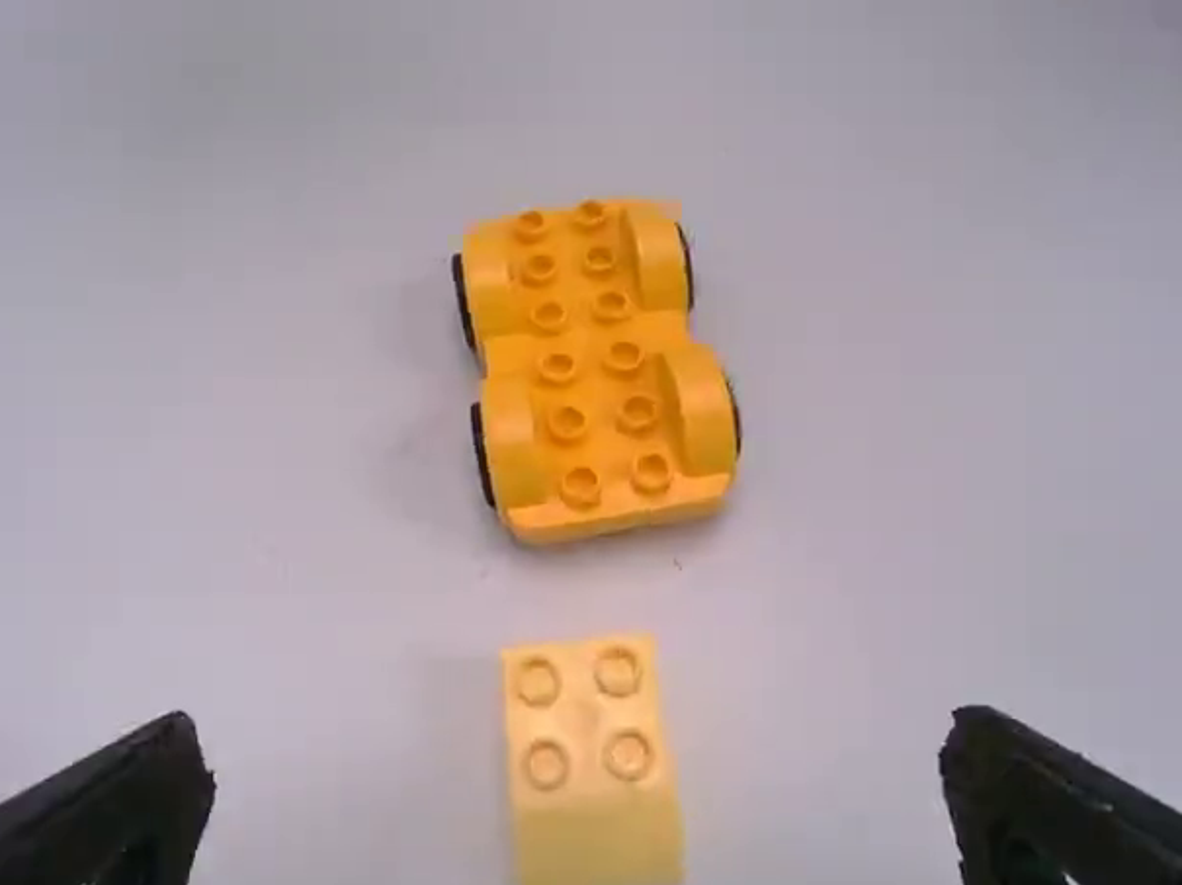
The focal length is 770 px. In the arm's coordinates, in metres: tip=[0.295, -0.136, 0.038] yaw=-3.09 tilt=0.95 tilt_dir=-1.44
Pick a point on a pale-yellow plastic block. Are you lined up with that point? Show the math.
Pale-yellow plastic block: at (594, 784)
Going straight down, the gripper lands at: (611, 797)
Gap right in the image ≈ -0.003 m
Gap up in the image ≈ 0.002 m
Image right, in the arm's axes = (cos(yaw), sin(yaw)) = (cos(-3.09), sin(-3.09)) = (-0.999, -0.052)
Image up, in the arm's axes = (-sin(yaw), cos(yaw)) = (0.052, -0.999)
Move = gap right × image right + gap up × image up = -0.003 × (-0.999, -0.052) + 0.002 × (0.052, -0.999) = (0.003, -0.002) m
New position = tip + move = (0.295, -0.136) + (0.003, -0.002) = (0.298, -0.138) m
Length of the move = √(0.003² + (-0.002)²) = 0.004 m
Lined up (within 0.02 m)? 0.004 < 0.02, so yes
